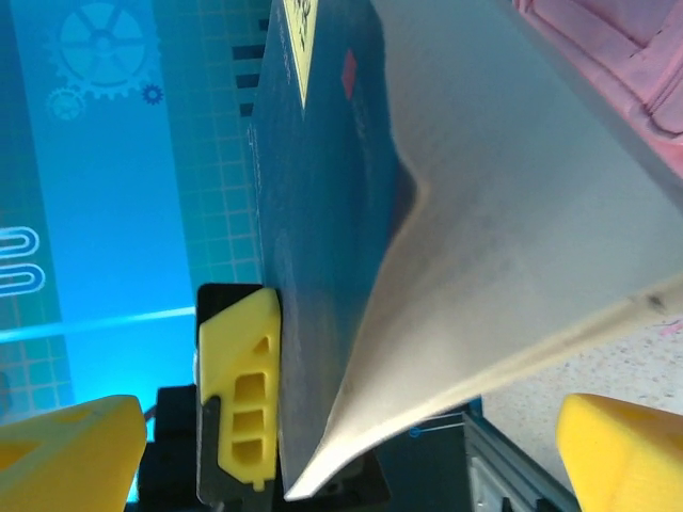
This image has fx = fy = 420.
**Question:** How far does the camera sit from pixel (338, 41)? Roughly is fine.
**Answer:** 9 cm

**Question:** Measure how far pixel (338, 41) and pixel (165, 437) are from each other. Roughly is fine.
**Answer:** 16 cm

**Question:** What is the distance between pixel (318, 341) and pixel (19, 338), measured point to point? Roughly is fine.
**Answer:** 69 cm

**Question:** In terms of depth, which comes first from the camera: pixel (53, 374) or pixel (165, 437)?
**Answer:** Pixel (165, 437)

